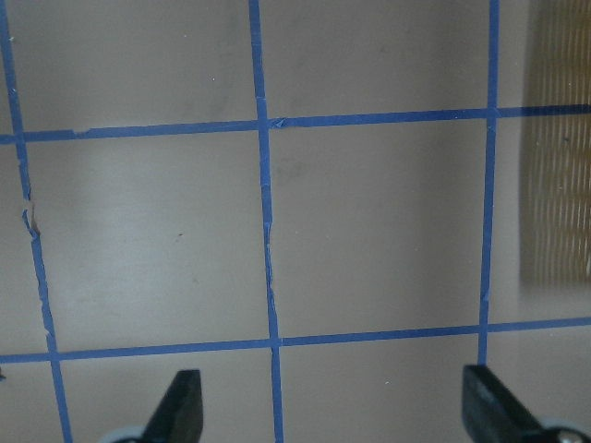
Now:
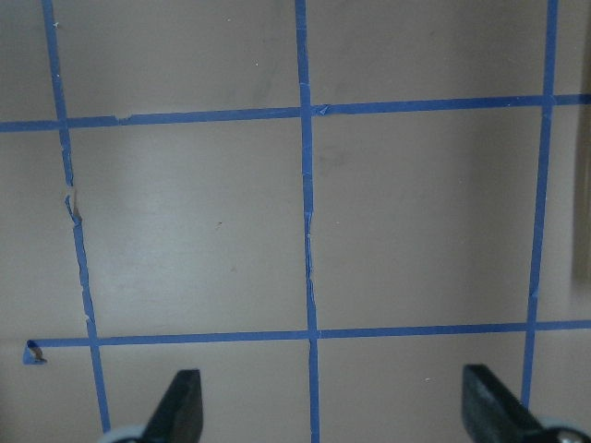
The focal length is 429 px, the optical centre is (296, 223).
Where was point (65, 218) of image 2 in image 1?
[22, 232]
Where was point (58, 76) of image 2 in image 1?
[14, 90]
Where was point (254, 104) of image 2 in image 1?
[212, 118]
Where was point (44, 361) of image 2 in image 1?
[3, 378]
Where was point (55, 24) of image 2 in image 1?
[11, 39]
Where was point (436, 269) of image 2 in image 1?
[392, 276]
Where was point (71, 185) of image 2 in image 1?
[28, 199]
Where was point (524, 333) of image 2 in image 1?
[476, 335]
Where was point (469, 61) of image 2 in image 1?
[417, 76]
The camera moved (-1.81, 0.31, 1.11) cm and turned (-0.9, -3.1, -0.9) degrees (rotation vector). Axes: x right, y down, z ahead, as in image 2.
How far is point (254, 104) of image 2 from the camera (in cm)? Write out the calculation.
Match in image 1: (212, 118)
Lens distortion: small
Without the rotation = (212, 118) rotated by (0.9, 3.1, 0.9) degrees = (237, 111)
Parallax in x = 237 − 254 = -17 px
Pixels from centre = 237 − 296 = -59 px
Depth = (focal length × move right − pixels from centre × move ahead) ÷ parallax = (429 × (-1.81) − (-59) × 1.11) ÷ (-17) = (-776.49 − (-65.49)) ÷ (-17) = -711 ÷ (-17) = 41.8 cm
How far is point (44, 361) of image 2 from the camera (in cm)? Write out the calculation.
Match in image 1: (3, 378)
Lens distortion: small
Without the rotation = (3, 378) rotated by (0.9, 3.1, 0.9) degrees = (35, 361)
Parallax in x = 35 − 44 = -9 px, too small to triangulate
Depth by eye ≈ 48.6 cm
